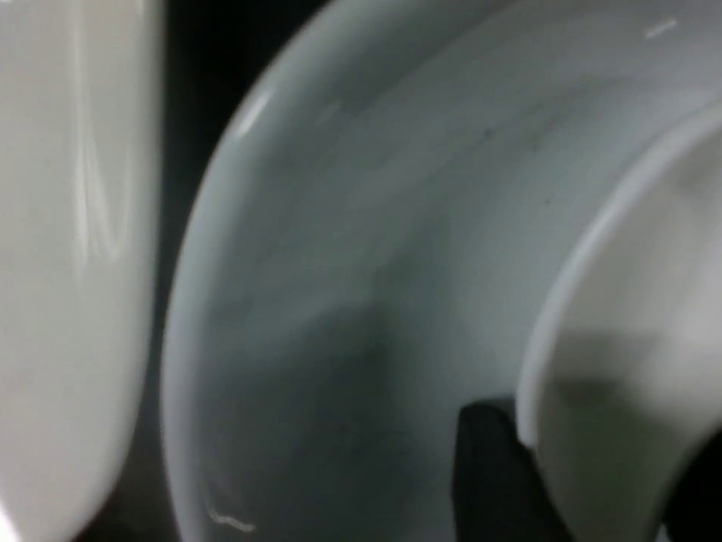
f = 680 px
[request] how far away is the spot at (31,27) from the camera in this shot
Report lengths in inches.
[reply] Close to 3.2 in.
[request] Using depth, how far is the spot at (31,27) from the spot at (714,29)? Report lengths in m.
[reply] 0.085 m or so.
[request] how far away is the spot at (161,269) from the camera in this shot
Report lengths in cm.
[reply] 9.5 cm, roughly.
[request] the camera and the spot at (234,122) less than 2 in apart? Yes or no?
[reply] No.
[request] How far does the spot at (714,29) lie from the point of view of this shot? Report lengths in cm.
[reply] Roughly 9.0 cm from the viewpoint.
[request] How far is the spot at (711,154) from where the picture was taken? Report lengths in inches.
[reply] 3.9 in.
